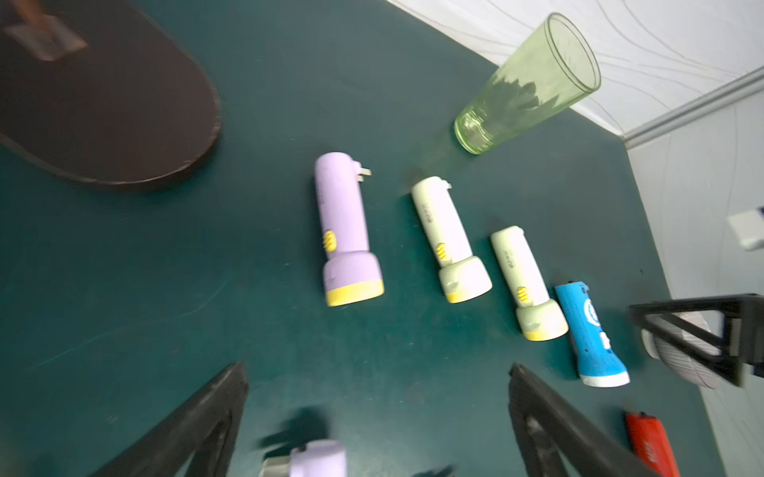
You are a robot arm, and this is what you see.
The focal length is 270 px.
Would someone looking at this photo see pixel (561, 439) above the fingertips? No.
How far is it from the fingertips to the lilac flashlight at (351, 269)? Approximately 11.1 centimetres.
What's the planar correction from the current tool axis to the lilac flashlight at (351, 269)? Left by 2.0 centimetres; down by 2.8 centimetres.
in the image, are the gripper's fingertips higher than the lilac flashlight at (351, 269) No.
